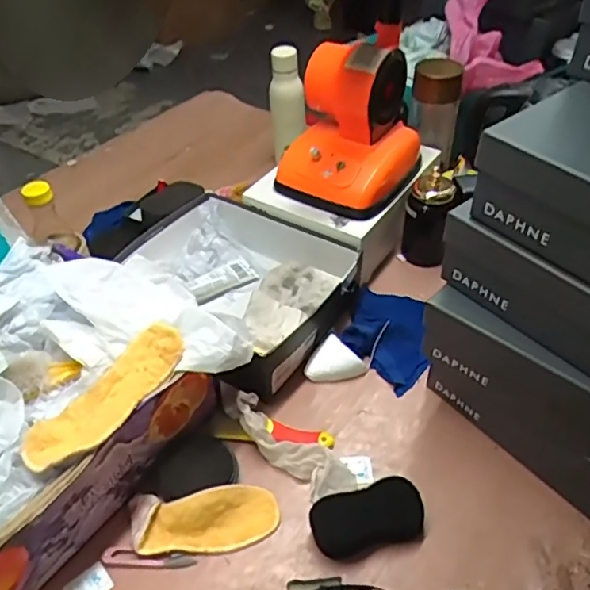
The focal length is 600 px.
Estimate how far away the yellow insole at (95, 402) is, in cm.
64.2
